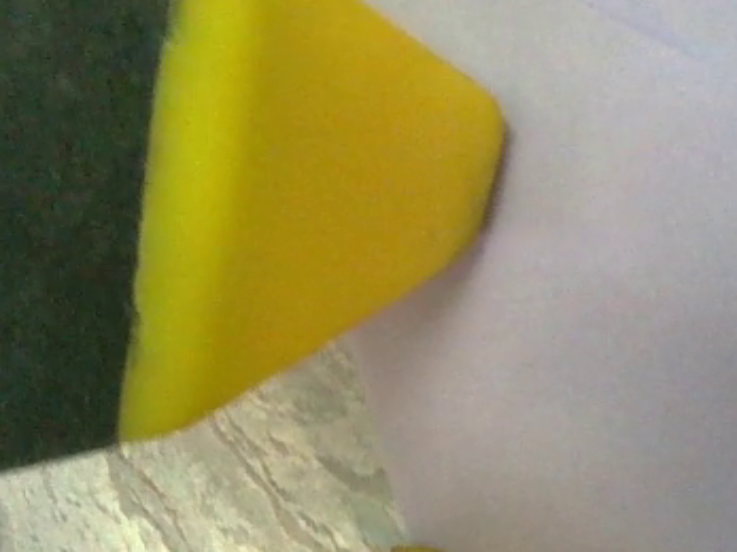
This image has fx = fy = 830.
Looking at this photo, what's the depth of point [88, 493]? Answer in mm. 131mm, roughly.
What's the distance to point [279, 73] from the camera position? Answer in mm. Close to 51mm.
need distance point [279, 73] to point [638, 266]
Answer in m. 0.039m or so.
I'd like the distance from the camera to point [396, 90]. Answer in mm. Its depth is about 61mm.
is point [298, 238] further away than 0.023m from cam Yep.
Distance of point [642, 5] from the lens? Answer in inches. The camera is 2.8in from point [642, 5].
